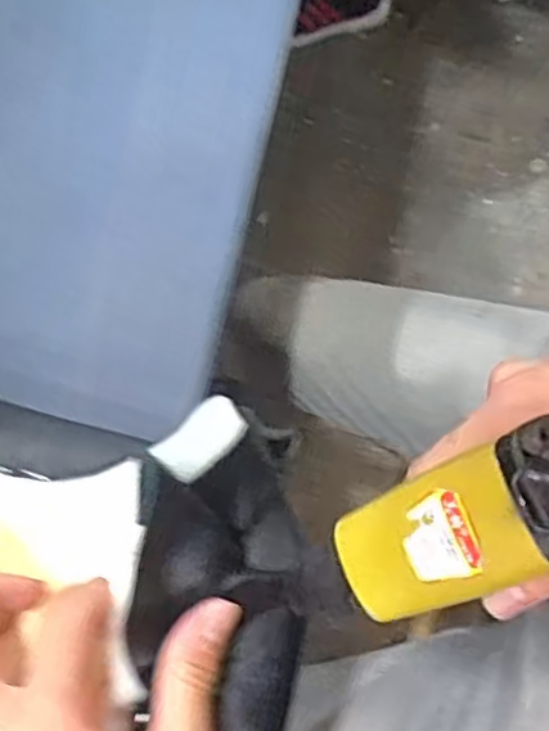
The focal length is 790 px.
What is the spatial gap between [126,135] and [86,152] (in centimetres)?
2.6

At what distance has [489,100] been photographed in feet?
4.513

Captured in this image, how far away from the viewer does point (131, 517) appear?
322 millimetres

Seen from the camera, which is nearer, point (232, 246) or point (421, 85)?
point (232, 246)

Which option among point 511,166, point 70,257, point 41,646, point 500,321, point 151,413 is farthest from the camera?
point 511,166

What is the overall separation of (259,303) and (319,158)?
0.772 meters

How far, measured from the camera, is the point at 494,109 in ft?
4.513

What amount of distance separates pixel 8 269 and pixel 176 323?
104 mm

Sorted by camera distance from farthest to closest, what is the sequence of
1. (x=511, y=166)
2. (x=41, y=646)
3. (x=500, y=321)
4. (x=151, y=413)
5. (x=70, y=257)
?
1. (x=511, y=166)
2. (x=500, y=321)
3. (x=70, y=257)
4. (x=151, y=413)
5. (x=41, y=646)

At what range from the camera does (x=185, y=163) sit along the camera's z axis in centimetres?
47.3

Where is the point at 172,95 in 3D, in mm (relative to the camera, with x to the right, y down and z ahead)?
(-63, -165, 487)

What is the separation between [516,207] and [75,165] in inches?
40.02

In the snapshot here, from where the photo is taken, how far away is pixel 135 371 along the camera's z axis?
1.379 feet

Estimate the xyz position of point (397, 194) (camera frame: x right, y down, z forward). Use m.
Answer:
(0.208, -0.288, 1.339)

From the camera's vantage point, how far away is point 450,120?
1.368 m

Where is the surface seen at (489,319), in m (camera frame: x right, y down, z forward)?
(0.150, -0.032, 0.554)

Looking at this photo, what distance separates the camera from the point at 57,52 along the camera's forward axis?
19.78 inches

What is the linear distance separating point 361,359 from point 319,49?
3.167 feet

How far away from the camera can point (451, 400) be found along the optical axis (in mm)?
547

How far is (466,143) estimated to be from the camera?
136.2 centimetres

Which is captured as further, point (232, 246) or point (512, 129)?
point (512, 129)

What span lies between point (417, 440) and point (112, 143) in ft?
0.966

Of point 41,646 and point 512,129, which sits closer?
point 41,646
